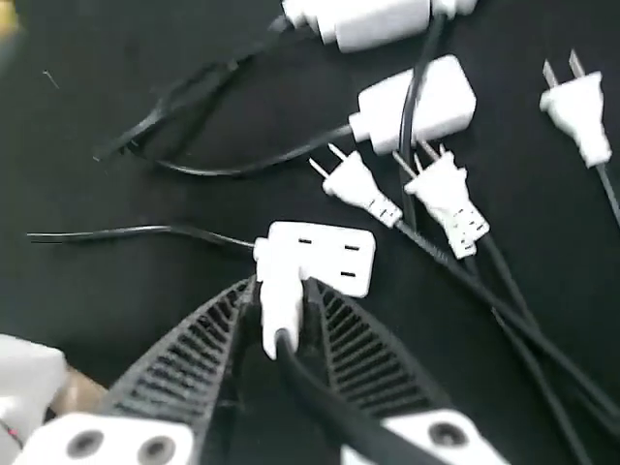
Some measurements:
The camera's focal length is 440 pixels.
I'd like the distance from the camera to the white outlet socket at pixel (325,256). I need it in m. Roughly 0.200m.
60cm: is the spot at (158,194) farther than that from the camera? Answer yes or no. No.
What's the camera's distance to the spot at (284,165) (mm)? Depth: 238mm.
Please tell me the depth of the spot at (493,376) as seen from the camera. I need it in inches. Roughly 7.6in from the viewpoint.
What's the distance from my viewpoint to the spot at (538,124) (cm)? The spot at (538,124) sits about 21.2cm away.
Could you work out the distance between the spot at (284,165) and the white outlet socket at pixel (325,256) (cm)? ~6.3cm
